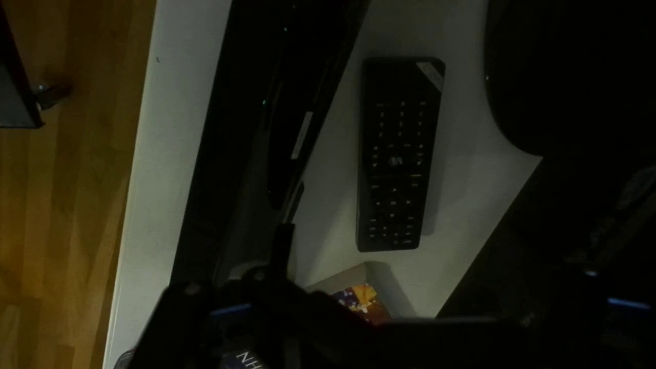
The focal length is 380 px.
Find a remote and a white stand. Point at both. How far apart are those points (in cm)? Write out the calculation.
Remote: at (397, 154), depth ≈ 27.9 cm
White stand: at (169, 76), depth ≈ 25.3 cm
Gap across the image ≈ 16.6 cm
Depth gap = 27.9 - 25.3 = 2.6 cm
Total distance = √(gap across the image² + depth gap²) = √(16.6² + 2.6²) = 16.8 cm
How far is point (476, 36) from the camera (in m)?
0.255
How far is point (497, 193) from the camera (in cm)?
32.4
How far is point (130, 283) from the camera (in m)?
0.347
